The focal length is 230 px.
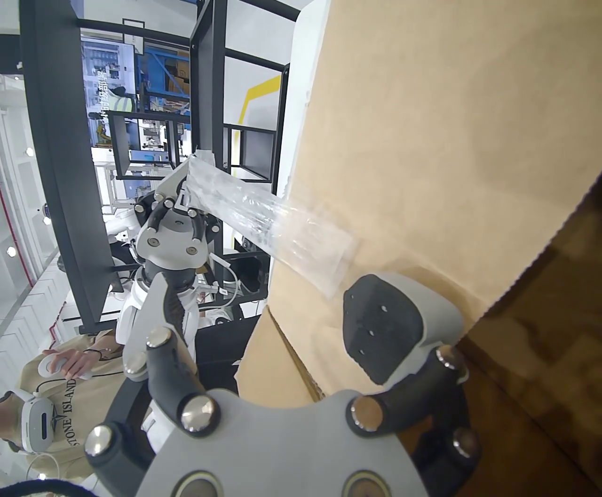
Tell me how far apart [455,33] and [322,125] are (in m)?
0.064

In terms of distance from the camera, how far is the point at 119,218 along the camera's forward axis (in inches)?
48.22

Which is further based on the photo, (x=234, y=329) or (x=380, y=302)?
(x=234, y=329)

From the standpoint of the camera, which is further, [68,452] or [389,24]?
[68,452]

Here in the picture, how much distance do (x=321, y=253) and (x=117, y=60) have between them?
3.477 meters

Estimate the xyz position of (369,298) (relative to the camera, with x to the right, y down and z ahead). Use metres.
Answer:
(0.028, 0.021, 0.089)

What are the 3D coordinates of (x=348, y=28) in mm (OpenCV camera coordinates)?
(22, -92, 92)

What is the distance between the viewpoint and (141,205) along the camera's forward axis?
224mm

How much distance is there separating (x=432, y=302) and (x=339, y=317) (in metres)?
0.061

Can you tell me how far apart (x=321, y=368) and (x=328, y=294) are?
56 millimetres

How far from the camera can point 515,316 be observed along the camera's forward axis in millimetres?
169

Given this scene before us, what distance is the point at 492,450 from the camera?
132 mm

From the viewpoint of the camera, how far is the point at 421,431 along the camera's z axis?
0.065 m

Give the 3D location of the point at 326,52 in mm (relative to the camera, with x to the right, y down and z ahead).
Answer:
(14, -93, 105)

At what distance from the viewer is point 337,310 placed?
5.04 inches

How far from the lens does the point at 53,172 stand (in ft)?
1.344

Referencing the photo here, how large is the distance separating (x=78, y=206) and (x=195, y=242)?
507 mm

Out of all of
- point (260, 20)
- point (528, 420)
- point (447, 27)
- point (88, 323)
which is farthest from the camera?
point (260, 20)

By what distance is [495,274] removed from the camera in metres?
0.067

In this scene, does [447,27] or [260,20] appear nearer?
[447,27]

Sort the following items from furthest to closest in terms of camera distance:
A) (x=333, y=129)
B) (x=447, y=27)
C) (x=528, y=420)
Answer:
(x=528, y=420) → (x=333, y=129) → (x=447, y=27)

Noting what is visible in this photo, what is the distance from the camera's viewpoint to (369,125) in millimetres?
93

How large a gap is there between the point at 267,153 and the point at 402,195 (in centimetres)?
166.4
